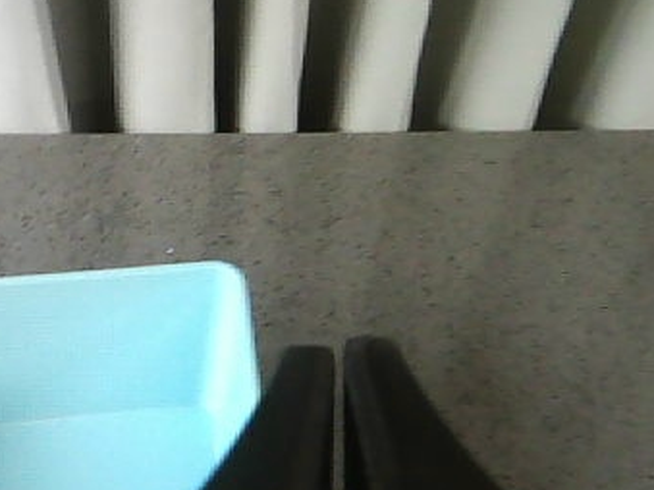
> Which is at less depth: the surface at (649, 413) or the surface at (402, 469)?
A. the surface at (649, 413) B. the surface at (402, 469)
B
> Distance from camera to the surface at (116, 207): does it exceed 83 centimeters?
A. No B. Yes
A
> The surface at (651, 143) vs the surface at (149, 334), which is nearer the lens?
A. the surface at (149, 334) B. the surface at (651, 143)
A
